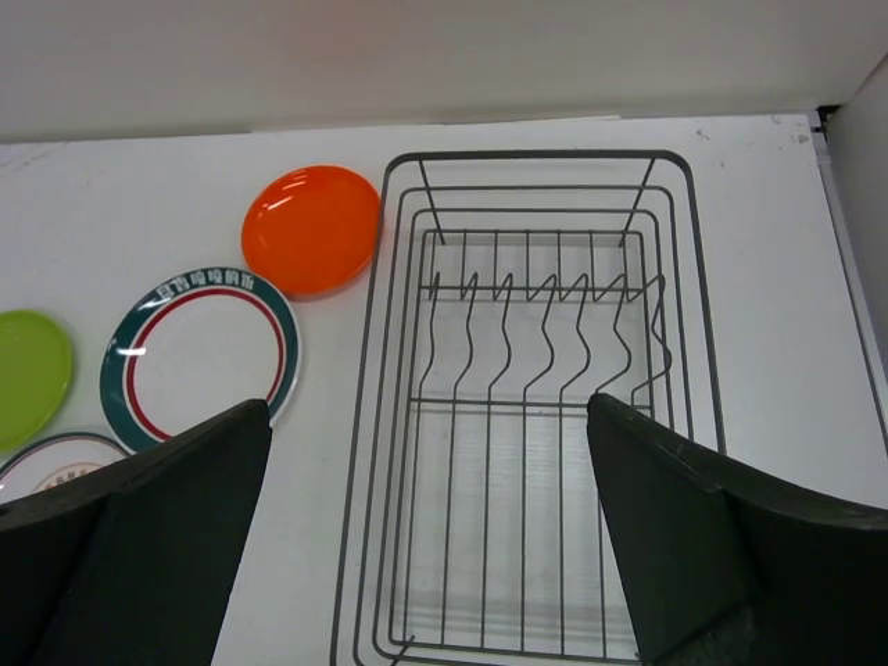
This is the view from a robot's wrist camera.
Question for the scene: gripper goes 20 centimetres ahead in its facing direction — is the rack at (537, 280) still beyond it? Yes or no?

yes

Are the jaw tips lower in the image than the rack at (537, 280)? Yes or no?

yes

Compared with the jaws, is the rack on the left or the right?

right

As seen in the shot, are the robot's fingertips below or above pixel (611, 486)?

above

